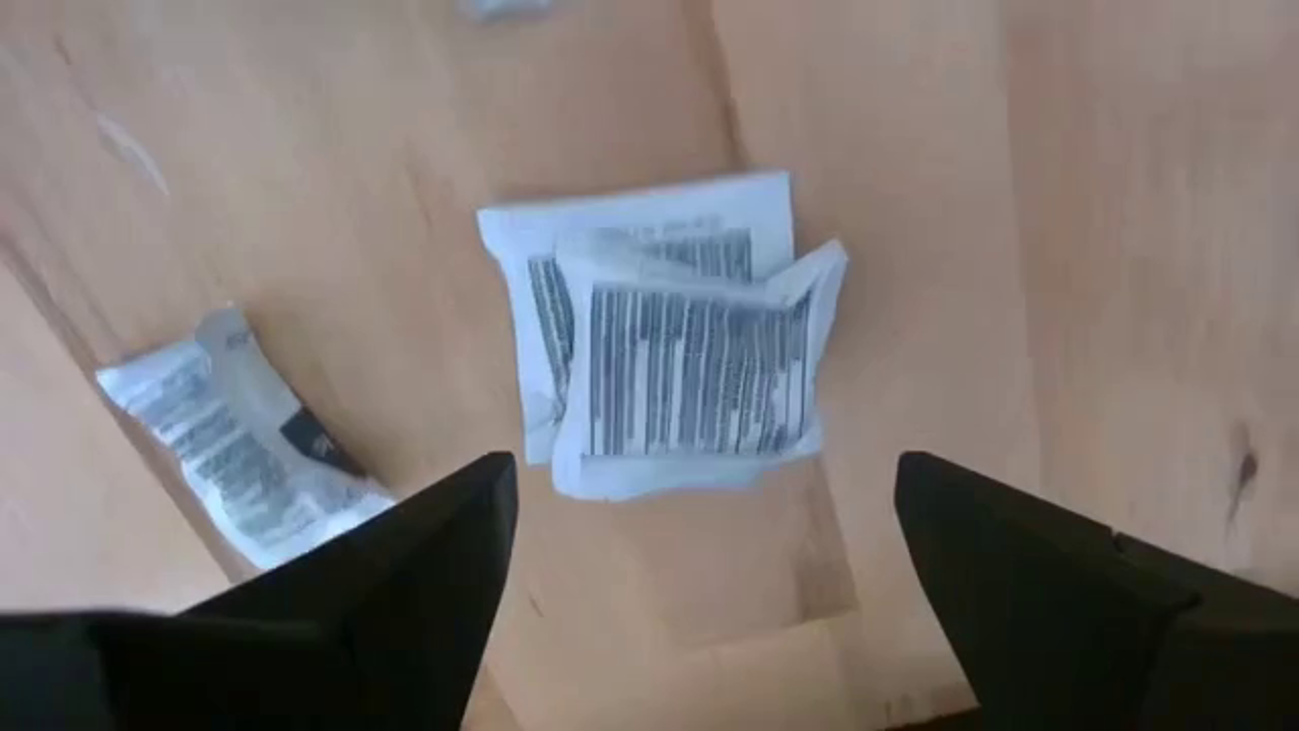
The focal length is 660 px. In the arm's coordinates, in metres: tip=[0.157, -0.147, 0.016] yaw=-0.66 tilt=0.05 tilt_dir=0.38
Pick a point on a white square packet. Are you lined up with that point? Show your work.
White square packet: pixel (697, 346)
Where the gripper would land: (701, 423)
Offset right in the image ≈ -0.001 m
Offset up in the image ≈ 0.017 m
Image right, in the arm's axes = (cos(yaw), sin(yaw)) = (cos(-0.66), sin(-0.66)) = (0.790, -0.613)
Image up, in the arm's axes = (-sin(yaw), cos(yaw)) = (0.613, 0.790)
Move = offset right × image right + offset up × image up = -0.001 × (0.790, -0.613) + 0.017 × (0.613, 0.790) = (0.010, 0.014) m
Goal = tip + move = (0.157, -0.147) + (0.010, 0.014) = (0.167, -0.133) m
Distance to move = √(0.010² + 0.014²) = 0.017 m
Lined up (within 0.02 m)? 0.017 < 0.02, so yes
